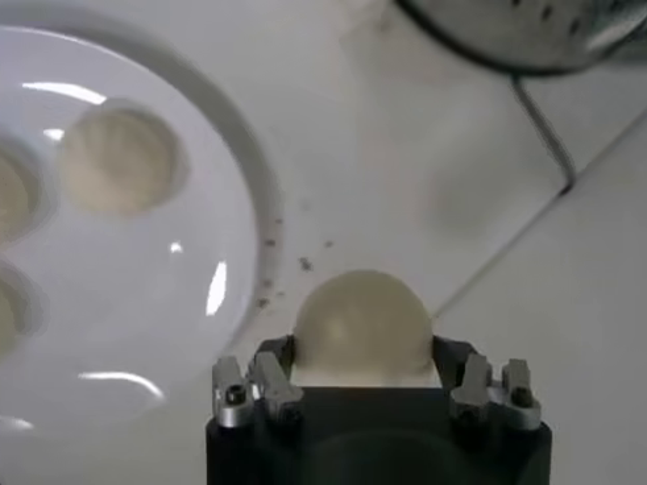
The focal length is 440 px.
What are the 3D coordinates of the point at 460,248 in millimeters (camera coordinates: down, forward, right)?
(7, 472, 151)

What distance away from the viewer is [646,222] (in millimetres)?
521

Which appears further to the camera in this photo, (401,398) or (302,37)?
(302,37)

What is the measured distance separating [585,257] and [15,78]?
582 millimetres

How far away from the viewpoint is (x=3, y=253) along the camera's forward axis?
0.355 m

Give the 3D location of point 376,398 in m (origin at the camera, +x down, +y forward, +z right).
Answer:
(0.057, 0.159, 0.020)

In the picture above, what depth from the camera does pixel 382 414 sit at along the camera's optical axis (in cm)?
14.8

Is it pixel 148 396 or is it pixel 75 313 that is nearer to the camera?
pixel 75 313

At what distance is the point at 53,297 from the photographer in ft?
1.222

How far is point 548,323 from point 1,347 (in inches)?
22.31

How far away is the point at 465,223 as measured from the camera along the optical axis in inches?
18.39

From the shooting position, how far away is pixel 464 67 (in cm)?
42.2

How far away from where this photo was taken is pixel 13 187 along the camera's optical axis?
0.343m

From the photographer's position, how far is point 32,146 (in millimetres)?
339

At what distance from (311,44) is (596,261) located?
1.371ft

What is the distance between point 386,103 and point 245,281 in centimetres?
21.2

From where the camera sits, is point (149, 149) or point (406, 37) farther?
point (406, 37)

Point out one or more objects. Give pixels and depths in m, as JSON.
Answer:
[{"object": "held bun", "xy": [361, 326], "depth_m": 0.228}]
